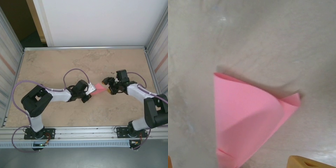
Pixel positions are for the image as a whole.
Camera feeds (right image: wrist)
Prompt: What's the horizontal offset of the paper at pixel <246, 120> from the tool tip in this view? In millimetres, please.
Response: right: 17

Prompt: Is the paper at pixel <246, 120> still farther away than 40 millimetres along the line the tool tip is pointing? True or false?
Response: true

